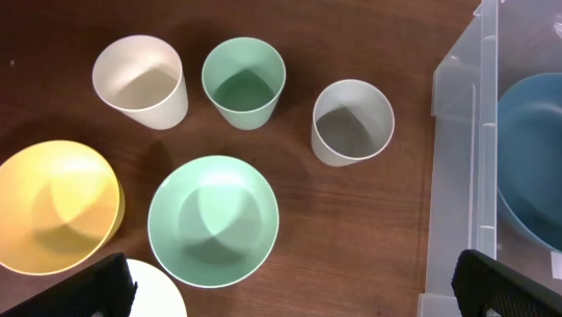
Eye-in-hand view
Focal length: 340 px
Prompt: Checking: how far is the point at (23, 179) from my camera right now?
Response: around 34.2 centimetres

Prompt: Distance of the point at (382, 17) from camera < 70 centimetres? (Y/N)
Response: Y

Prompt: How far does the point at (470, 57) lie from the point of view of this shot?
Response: around 31.6 centimetres

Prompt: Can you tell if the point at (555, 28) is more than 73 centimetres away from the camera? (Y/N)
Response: N

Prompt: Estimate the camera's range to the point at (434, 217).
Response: around 35.9 centimetres

